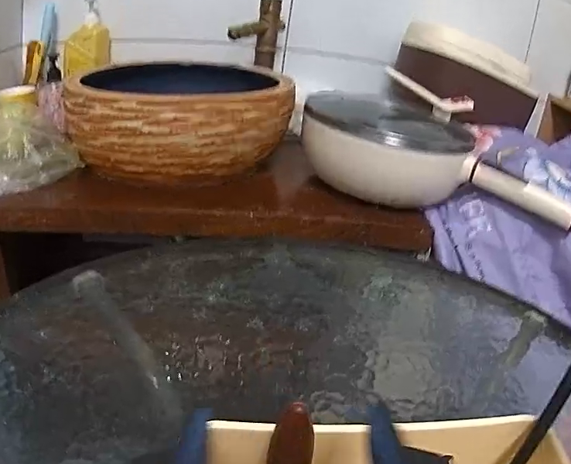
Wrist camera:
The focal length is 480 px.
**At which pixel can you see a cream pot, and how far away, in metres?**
(x=393, y=150), 0.639 metres

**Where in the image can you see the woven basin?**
(x=176, y=119)

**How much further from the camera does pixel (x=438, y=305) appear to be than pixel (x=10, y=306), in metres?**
~0.094 metres

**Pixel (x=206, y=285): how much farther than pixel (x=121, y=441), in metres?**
~0.187 metres

